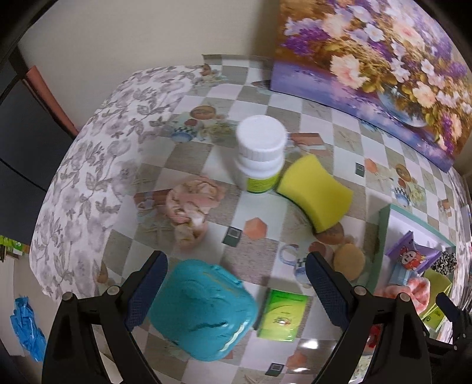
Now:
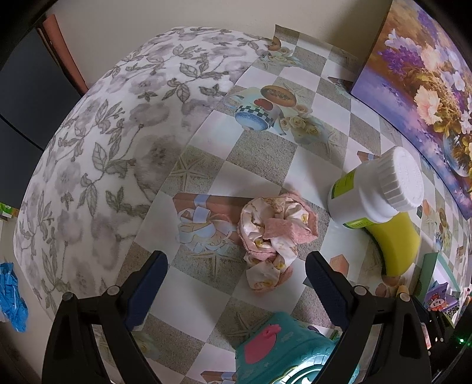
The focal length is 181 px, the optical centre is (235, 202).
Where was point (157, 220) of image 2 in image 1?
[125, 212]
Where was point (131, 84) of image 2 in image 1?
[106, 127]
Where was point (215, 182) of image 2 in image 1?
[157, 182]
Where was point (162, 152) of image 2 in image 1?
[127, 171]
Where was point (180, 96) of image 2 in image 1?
[137, 131]
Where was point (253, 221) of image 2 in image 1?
[173, 199]
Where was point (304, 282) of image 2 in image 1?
[223, 241]
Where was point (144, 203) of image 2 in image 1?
[118, 204]
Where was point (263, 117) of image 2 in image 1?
[189, 132]
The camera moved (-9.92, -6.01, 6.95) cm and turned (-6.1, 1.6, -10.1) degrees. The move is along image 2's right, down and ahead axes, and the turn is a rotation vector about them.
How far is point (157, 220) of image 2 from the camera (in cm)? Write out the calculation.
Match in image 1: (125, 212)
Lens distortion: too large to triangulate
Estimated depth ≈ 17.5 cm
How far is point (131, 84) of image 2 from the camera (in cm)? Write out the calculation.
Match in image 1: (106, 127)
Lens distortion: too large to triangulate
Estimated depth ≈ 22.9 cm
